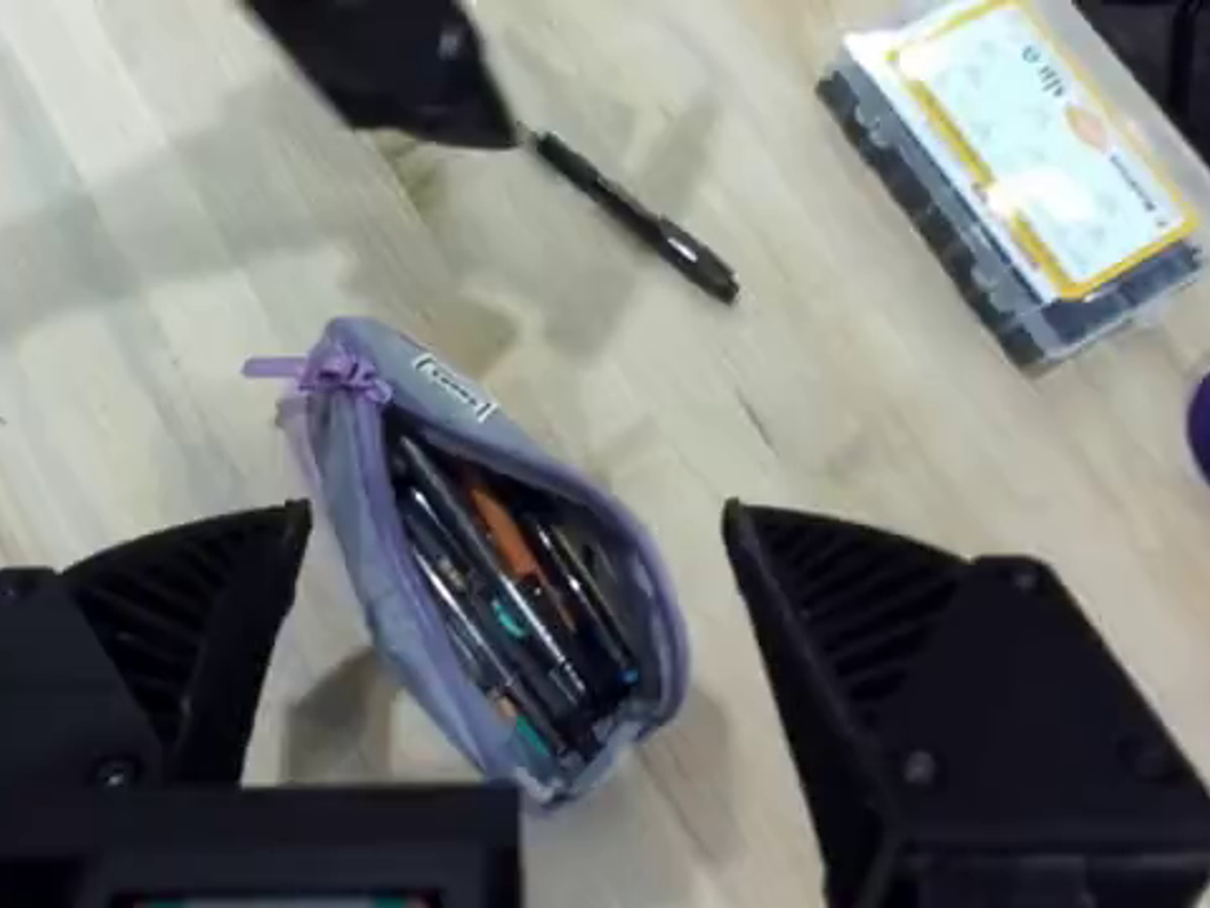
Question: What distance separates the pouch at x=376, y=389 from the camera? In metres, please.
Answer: 0.350

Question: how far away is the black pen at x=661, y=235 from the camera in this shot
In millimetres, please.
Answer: 468

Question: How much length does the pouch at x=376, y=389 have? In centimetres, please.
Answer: 20.5

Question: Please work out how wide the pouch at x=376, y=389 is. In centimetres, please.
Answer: 9.1

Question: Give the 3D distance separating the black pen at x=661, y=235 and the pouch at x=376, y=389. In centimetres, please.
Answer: 19.4

